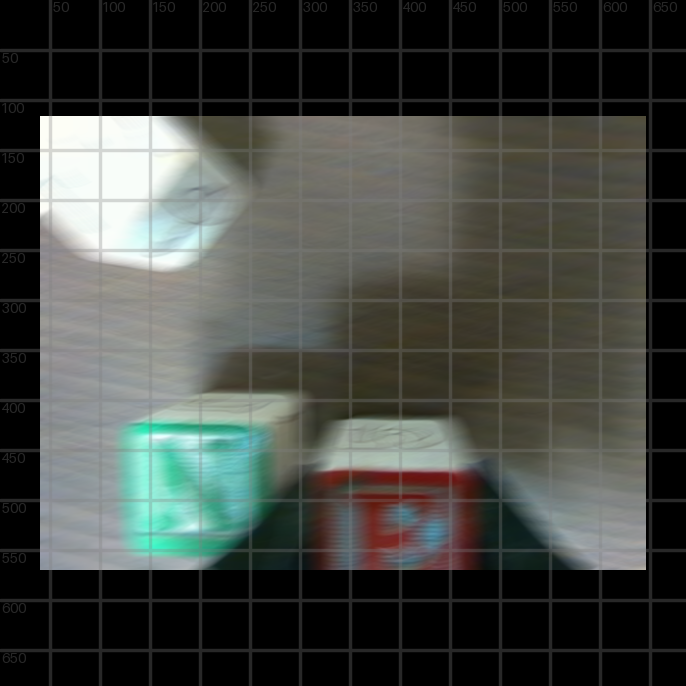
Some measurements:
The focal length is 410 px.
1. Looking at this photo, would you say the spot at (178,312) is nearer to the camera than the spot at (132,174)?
Nope
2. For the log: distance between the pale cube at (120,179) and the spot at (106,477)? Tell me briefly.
Looks like 8.6 centimeters.
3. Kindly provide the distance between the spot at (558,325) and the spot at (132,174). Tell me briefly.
Estimated: 10.3 centimeters.
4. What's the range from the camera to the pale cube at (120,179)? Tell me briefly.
I'd estimate 8.5 centimeters.
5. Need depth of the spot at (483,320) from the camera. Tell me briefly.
I'd say 10.4 centimeters.
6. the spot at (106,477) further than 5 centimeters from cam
Yep
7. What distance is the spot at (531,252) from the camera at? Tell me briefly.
It's roughly 10.1 centimeters from the lens.
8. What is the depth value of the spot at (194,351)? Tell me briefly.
Its depth is about 11.8 centimeters.
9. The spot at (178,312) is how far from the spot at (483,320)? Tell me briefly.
About 8.3 centimeters, straight-line.
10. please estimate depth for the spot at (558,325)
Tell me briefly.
Estimated at 10.1 centimeters.
